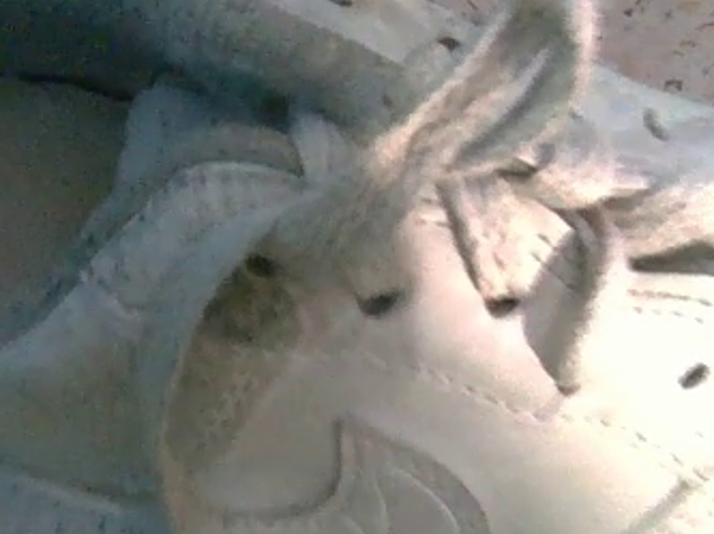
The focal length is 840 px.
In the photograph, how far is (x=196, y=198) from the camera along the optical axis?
0.07m

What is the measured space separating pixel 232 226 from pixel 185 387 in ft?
0.07

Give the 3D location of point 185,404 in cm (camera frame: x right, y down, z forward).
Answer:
(-1.8, 1.5, 8.6)

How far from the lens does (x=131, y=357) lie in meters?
0.08

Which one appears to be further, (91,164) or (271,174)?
(91,164)

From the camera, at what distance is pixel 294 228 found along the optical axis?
0.07 metres

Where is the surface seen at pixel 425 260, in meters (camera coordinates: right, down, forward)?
(0.006, 0.000, 0.082)

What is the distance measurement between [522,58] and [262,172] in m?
0.02

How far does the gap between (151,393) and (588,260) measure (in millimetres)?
46

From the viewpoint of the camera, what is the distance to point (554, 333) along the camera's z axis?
3.45 inches

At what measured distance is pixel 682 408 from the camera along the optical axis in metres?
0.09

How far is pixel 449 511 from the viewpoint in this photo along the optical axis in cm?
9.7

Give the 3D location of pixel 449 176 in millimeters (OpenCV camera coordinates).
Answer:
(8, -8, 79)

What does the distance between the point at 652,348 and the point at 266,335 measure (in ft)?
0.13

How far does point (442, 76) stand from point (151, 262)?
0.101 ft

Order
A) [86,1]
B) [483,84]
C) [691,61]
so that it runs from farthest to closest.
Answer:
[691,61]
[86,1]
[483,84]

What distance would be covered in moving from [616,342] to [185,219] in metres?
0.05

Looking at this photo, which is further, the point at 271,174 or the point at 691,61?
the point at 691,61

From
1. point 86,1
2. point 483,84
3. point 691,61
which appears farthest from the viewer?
point 691,61

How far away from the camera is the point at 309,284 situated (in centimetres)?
8.0

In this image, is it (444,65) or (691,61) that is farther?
(691,61)

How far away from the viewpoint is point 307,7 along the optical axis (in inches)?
3.06

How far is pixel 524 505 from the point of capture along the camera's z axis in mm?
97
